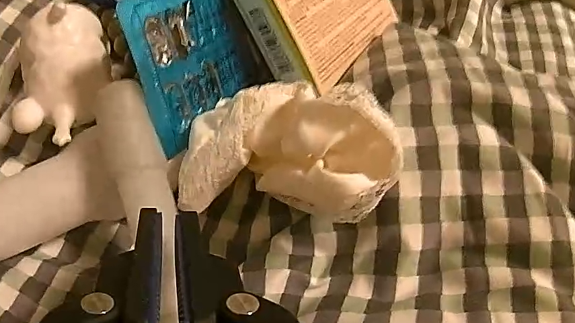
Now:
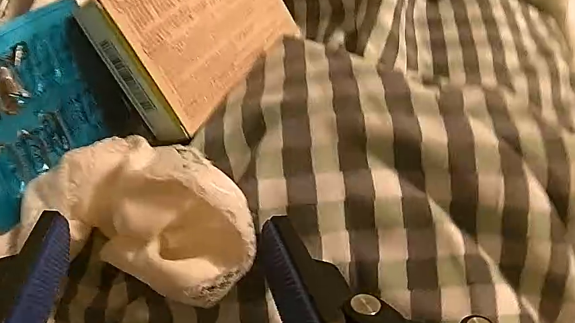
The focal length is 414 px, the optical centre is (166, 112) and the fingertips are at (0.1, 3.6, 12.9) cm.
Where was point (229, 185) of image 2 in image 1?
[384, 114]
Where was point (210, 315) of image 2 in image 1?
[350, 239]
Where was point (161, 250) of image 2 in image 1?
[325, 167]
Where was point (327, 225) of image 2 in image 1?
[445, 163]
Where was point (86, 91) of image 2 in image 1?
[232, 52]
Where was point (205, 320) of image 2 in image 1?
[344, 246]
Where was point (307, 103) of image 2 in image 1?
[426, 71]
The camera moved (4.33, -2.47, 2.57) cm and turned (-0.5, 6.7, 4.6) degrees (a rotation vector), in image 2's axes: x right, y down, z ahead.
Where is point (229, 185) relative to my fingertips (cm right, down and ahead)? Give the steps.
Same point in image 1: (384, 114)
Lens distortion: too large to triangulate
Depth ≈ 11.1 cm
Right of the camera = (x − centre x) × depth ÷ focal length = (229 − 166) × 11.1 ÷ 414 = 1.7 cm
Down from the camera = (y − centre y) × depth ÷ focal length = (185 − 112) × 11.1 ÷ 414 = 2.0 cm
Offset = (right, down, depth) − fingertips = (1.7, 2.0, 11.1) − (0.1, 3.6, 12.9) = (1.6, -1.6, -1.8) cm
Between the fingers? no
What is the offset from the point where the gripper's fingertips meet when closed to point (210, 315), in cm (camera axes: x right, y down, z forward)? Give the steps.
Same point in image 1: (350, 239)
Lens distortion: noticeable, but triangulation still works here
Corrected for the turn = (350, 239) rotated by (0.5, -6.7, -4.6) degrees = (303, 217)
Shift in y = 217 − 315 = -98 px
Pixels from centre = 217 − 112 = 105 px
Depth = (focal length × move down − pixels from centre × move ahead) ÷ shift = (414 × (-2.47) − 105 × 2.57) ÷ (-98) = (-1022.58 − 269.85) ÷ (-98) = -1292.43 ÷ (-98) = 13.2 cm
Right of the camera ≈ 1.5 cm
Down from the camera ≈ 7.1 cm
Offset = (right, down, depth) − fingertips = (1.5, 7.1, 13.2) − (0.1, 3.6, 12.9) = (1.4, 3.5, 0.3) cm
Between the fingers? no
